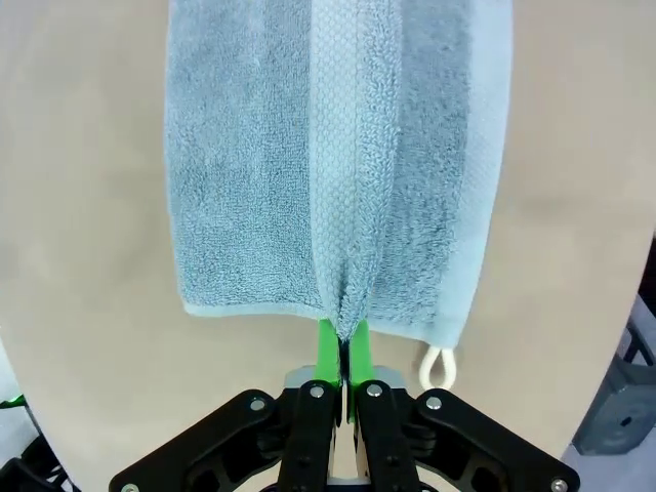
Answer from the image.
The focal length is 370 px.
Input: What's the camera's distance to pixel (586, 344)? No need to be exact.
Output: 18 cm or so.
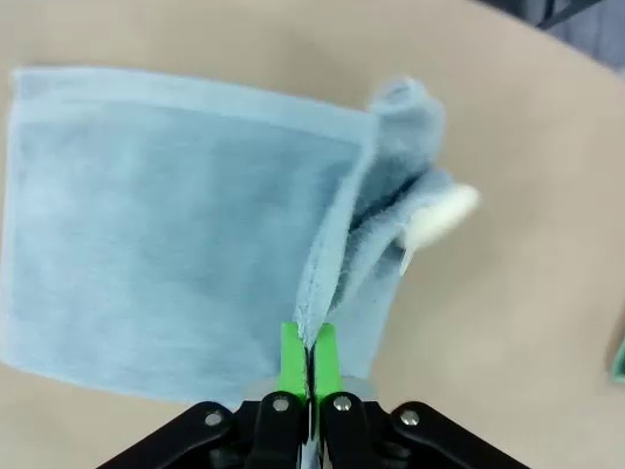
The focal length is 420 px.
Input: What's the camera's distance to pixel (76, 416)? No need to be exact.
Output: 24 cm or so.
